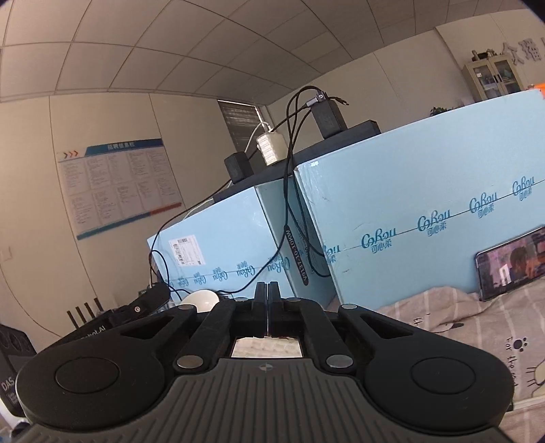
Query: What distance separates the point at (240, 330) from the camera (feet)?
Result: 0.3 ft.
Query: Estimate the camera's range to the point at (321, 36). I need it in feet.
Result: 8.9 ft.
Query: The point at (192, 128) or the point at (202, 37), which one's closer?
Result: The point at (202, 37).
